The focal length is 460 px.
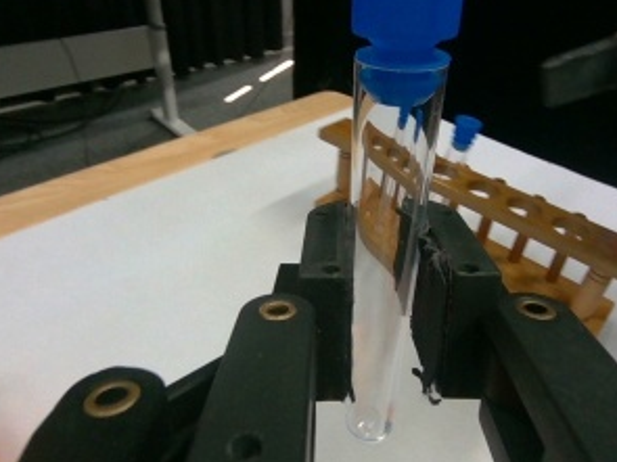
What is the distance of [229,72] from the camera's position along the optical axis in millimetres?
2420

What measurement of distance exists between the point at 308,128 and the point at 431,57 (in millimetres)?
502

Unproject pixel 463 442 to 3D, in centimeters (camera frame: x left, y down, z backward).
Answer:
(-8.7, 11.8, -25.0)

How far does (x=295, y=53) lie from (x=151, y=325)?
1.42m

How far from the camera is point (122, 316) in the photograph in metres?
0.32

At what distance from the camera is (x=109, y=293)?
33.2cm

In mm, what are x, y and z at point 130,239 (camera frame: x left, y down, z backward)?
(144, 7, -380)

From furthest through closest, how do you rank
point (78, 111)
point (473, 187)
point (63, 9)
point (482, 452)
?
1. point (78, 111)
2. point (63, 9)
3. point (473, 187)
4. point (482, 452)

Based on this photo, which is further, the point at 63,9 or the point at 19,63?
the point at 63,9

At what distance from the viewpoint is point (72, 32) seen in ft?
6.06

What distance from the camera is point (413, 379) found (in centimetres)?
28.2

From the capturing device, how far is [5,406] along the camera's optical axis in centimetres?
26.3

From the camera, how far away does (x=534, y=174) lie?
0.48 meters

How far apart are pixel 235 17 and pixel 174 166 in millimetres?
2125

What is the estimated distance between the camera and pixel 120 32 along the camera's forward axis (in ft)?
5.31

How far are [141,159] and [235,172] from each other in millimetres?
126

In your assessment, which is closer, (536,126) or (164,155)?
(164,155)

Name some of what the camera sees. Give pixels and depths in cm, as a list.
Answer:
- tube (396, 233): 7.5 cm
- wooden rack (523, 208): 29.2 cm
